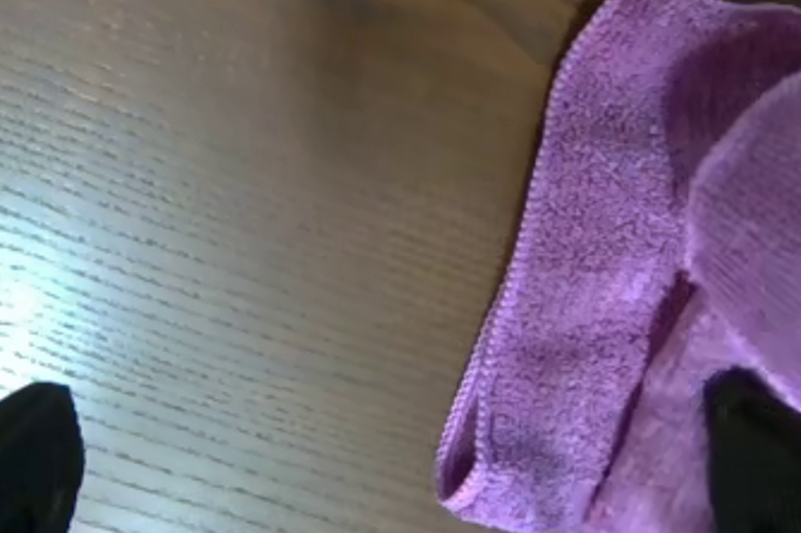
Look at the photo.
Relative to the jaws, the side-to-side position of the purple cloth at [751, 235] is 101 mm right.
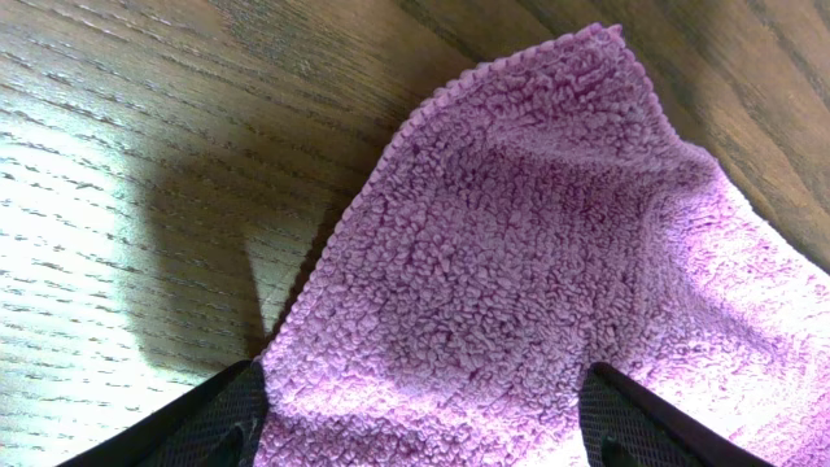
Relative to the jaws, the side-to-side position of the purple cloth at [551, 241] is 32 mm right.
